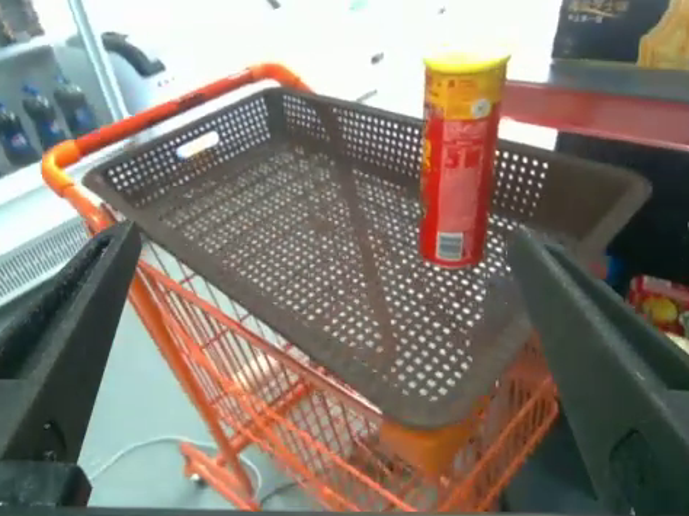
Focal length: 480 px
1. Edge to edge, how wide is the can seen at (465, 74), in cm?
About 5.9 centimeters across.
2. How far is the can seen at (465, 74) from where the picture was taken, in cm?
It's roughly 36.5 centimeters from the lens.
